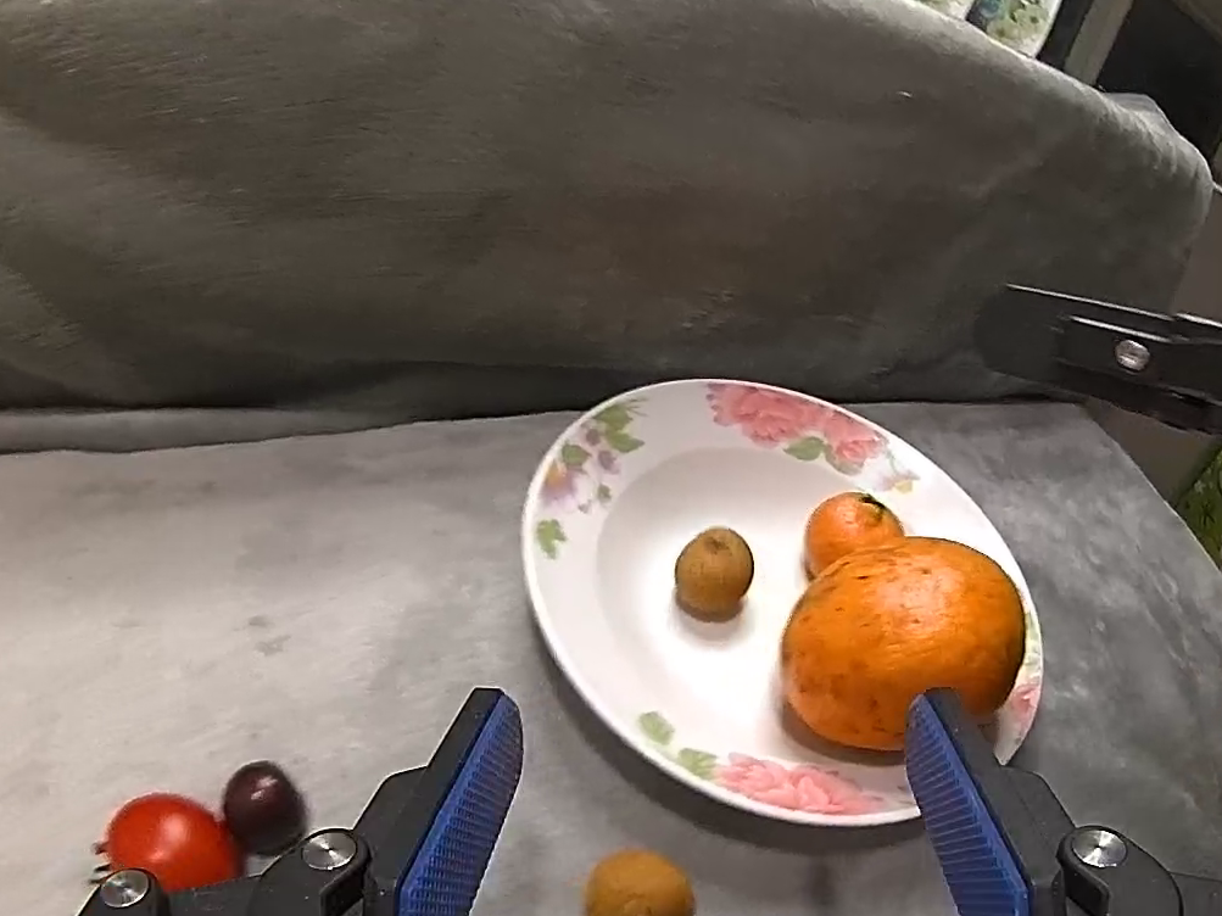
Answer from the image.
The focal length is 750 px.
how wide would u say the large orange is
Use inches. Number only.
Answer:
2.7
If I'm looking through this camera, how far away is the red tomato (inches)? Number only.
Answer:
4.8
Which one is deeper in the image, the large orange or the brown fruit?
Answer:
large orange
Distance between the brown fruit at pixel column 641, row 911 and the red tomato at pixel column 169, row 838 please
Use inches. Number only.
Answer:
4.4
